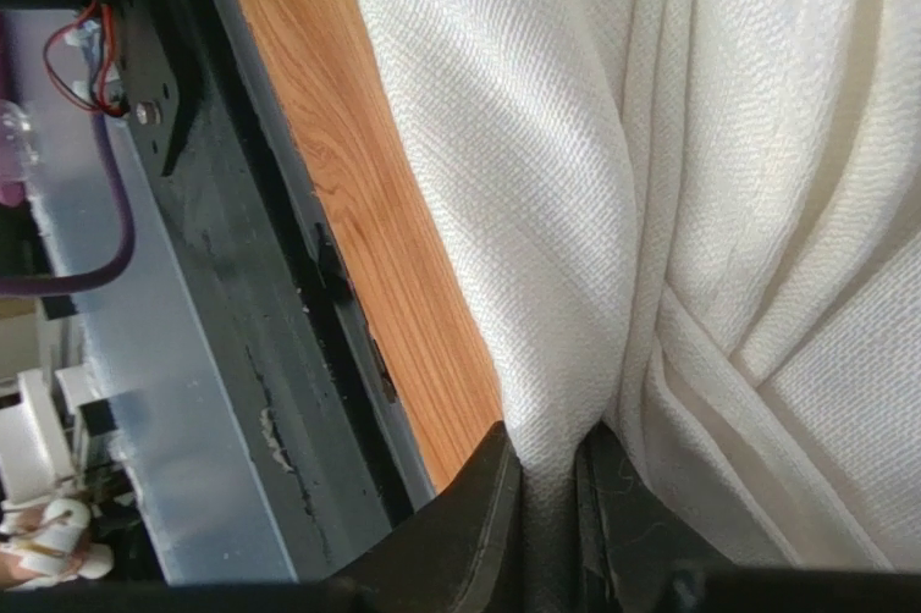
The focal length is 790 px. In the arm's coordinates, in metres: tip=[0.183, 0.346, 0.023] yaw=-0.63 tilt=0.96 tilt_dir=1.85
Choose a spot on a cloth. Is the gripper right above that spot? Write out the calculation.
Cloth: at (878, 174)
Going straight down, the gripper lands at: (587, 420)
Error right in the picture ≈ 0.056 m
Error up in the picture ≈ 0.054 m
Picture right, in the arm's axes = (cos(yaw), sin(yaw)) = (cos(-0.63), sin(-0.63)) = (0.808, -0.589)
Picture up, in the arm's axes = (-sin(yaw), cos(yaw)) = (0.589, 0.808)
Move = error right · picture right + error up · picture up = 0.056 · (0.808, -0.589) + 0.054 · (0.589, 0.808) = (0.077, 0.011) m
Target = tip + move = (0.183, 0.346) + (0.077, 0.011) = (0.260, 0.357) m
Length of the move = √(0.077² + 0.011²) = 0.078 m
Lined up (within 0.02 m)? 0.078 ≥ 0.02, so no
